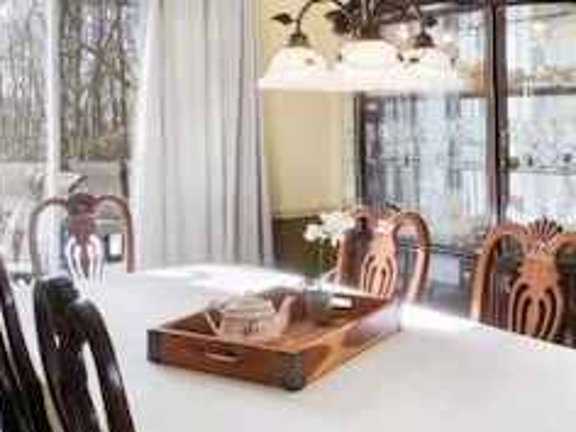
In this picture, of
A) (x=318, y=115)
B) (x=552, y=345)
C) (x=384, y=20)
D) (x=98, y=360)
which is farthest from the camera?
(x=318, y=115)

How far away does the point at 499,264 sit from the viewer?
10.3ft

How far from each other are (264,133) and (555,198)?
181 centimetres

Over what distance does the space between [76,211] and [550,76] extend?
2.20 metres

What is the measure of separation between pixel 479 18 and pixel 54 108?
2.18 metres

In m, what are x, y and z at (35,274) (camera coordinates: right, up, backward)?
(-1.05, -0.23, -3.18)

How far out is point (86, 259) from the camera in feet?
10.8

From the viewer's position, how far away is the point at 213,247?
411 centimetres

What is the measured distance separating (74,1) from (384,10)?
163 centimetres

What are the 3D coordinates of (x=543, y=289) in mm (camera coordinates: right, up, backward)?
(769, -212, -2158)

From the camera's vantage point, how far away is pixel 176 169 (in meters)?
3.98

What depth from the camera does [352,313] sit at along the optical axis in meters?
2.08

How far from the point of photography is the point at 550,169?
322 cm

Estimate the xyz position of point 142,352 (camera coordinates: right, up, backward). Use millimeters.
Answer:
(-367, -342, -1964)

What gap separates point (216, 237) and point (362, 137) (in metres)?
0.98

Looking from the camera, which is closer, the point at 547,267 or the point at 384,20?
the point at 547,267

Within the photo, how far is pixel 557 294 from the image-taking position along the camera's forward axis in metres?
2.13

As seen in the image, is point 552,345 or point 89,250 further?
point 89,250

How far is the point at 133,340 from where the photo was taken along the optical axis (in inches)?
82.5

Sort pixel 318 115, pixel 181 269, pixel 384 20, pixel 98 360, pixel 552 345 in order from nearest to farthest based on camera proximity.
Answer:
pixel 98 360 < pixel 552 345 < pixel 181 269 < pixel 384 20 < pixel 318 115

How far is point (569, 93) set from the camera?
3.11 meters

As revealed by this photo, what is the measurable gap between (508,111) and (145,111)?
1879 millimetres

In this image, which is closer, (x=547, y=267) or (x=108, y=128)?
(x=547, y=267)
